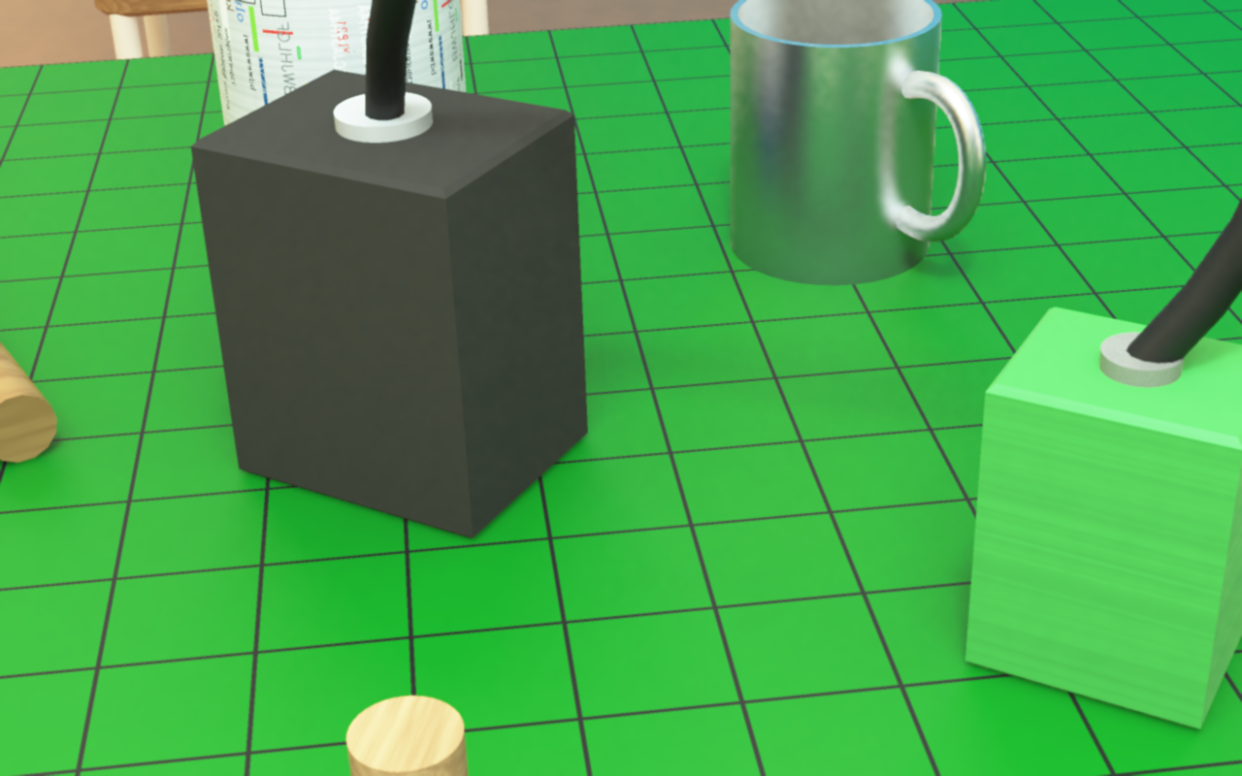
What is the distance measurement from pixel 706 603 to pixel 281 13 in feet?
0.803

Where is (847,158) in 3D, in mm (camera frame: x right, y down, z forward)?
(86, -87, 717)

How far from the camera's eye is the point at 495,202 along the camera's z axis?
22.01 inches

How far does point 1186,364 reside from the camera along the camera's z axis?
493 millimetres

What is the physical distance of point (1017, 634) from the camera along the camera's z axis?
51.7 cm

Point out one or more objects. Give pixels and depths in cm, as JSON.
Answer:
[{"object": "mug", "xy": [842, 139], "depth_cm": 71.3}]

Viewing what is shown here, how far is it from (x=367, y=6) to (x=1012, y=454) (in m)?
0.275

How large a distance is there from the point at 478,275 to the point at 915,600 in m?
0.160

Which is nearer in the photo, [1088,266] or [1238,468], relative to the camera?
[1238,468]

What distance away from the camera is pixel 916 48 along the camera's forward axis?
0.707 metres

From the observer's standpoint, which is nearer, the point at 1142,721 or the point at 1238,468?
the point at 1238,468

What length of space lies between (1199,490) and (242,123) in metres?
0.304

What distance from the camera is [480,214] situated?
55.3 cm

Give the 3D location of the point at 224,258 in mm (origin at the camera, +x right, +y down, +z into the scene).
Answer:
(-123, -40, 590)

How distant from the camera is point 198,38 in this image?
10.860 ft

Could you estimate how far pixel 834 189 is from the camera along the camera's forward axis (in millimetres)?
723

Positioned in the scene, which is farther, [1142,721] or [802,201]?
[802,201]

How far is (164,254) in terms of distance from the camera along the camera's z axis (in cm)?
78.6
